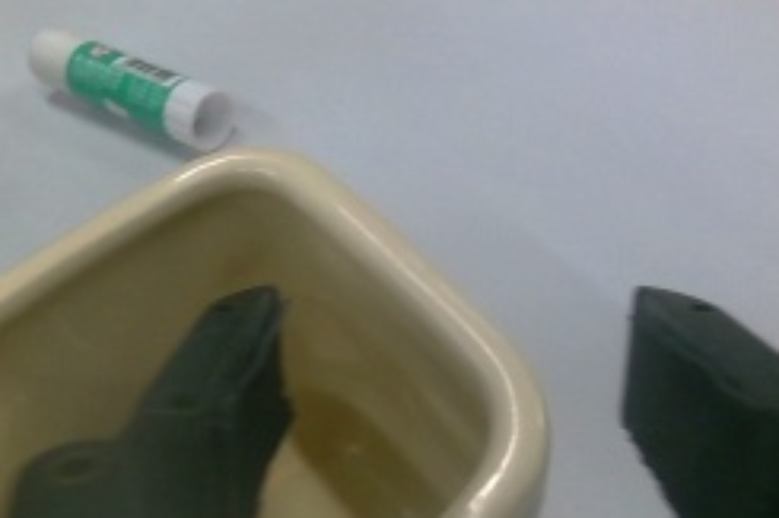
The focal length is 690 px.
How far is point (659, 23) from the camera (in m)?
0.286
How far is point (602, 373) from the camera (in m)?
0.204
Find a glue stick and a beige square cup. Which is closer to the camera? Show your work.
Glue stick: at (144, 93), depth: about 26.5 cm
Beige square cup: at (405, 478), depth: about 19.0 cm
Compare the depths: 19.0 < 26.5
Answer: beige square cup
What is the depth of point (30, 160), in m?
0.287
